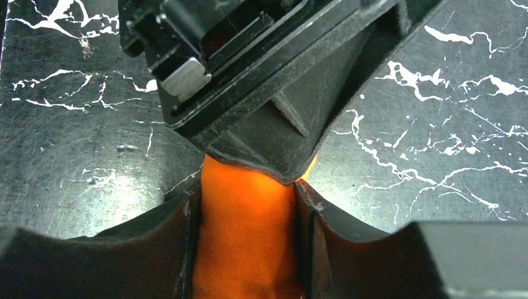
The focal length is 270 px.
I want to know the distance between the gripper fingertips and the orange fabric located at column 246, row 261. Give it in meters. around 0.047 meters
